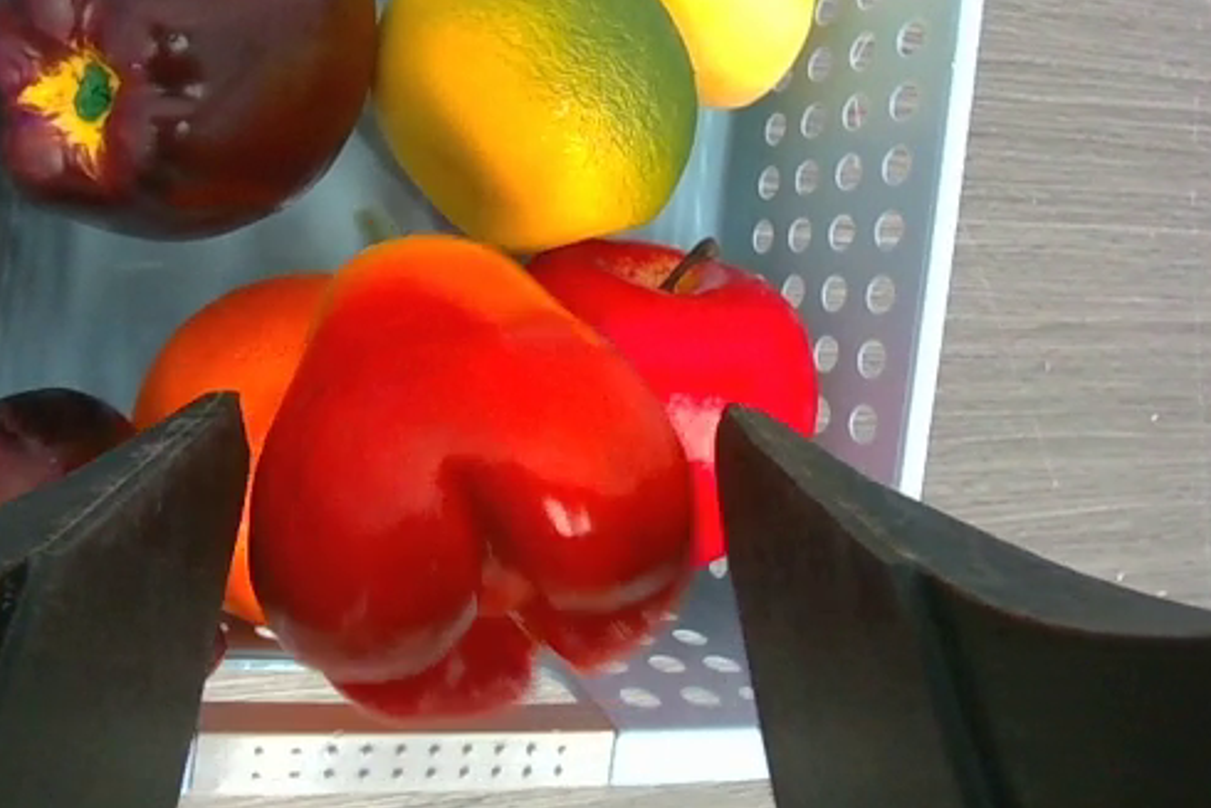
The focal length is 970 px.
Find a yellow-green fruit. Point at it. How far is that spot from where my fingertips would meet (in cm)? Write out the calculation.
Where the fingertips would meet: pixel (478, 419), depth ≈ 14.9 cm
Yellow-green fruit: pixel (532, 100), depth ≈ 18.6 cm
Ahead = object depth - fingertip depth = 18.6 - 14.9 = 3.7 cm
Right of the fingertips ≈ 1.0 cm
Down from the fingertips ≈ -5.7 cm
Distance = sqrt(ahead^2 + right^2 + down^2) = sqrt(3.7^2 + 1.0^2 + (-5.7)^2) = 6.9 cm
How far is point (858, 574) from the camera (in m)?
0.09
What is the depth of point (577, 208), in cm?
19.9
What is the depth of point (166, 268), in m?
0.24
